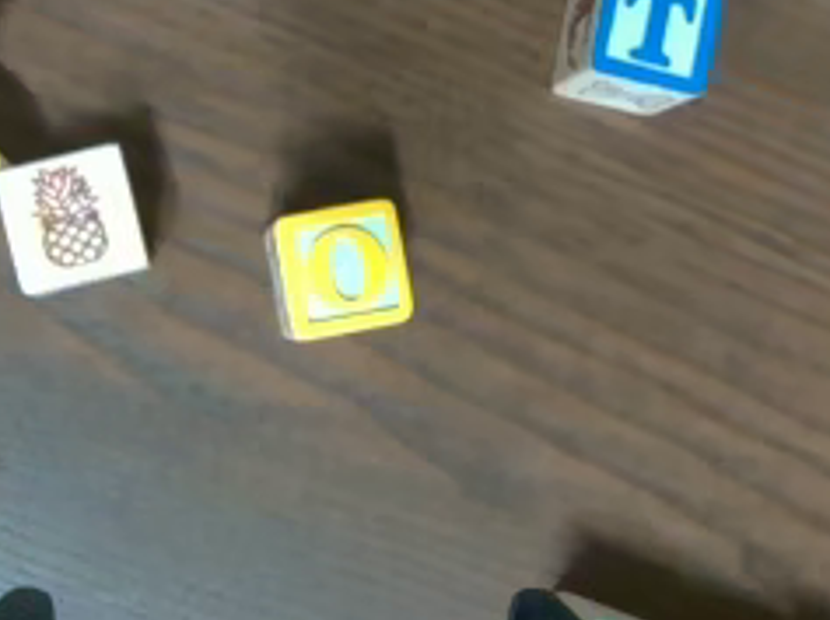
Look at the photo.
Query: How wide is the yellow-faced cube at pixel x=334, y=250 where the fingers would close on it? Answer in centimetres.
Result: 3.2 cm
Query: Say the depth of the yellow-faced cube at pixel x=334, y=250. Answer in centimetres.
Result: 27.2 cm
